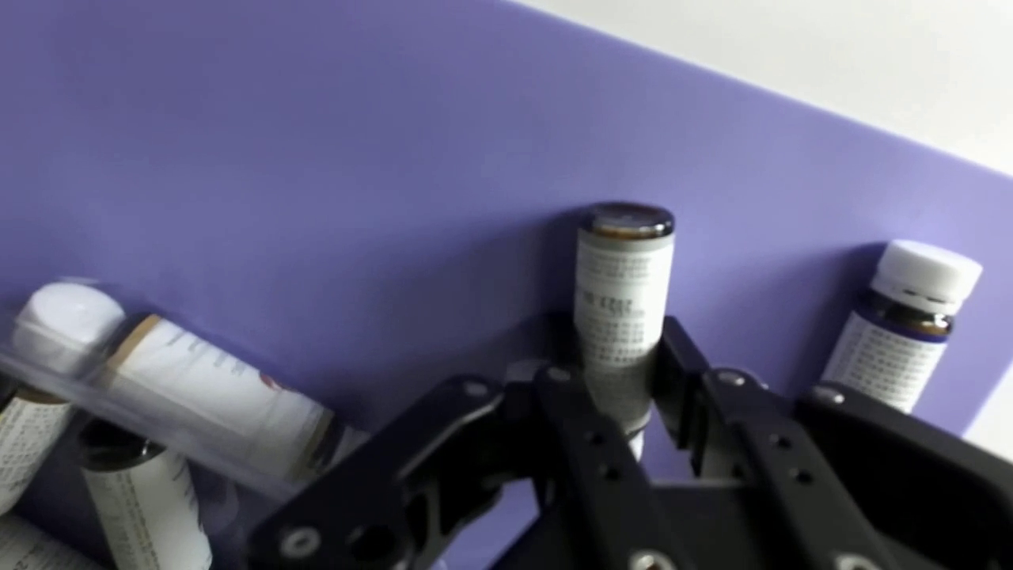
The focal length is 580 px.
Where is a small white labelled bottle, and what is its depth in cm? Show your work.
Pixel: (622, 288)
Endpoints: (575, 326), (660, 334)
Apparent span = sqrt((660 - 575)^2 + (334 - 326)^2) = 85 px
Actual span: about 2.3 cm
Depth = focal length * actual span / apparent span = 580 * 2.3 / 85 = 15.7 cm
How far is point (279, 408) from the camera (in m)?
0.16
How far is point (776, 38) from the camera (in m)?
0.15
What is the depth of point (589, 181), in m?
0.16
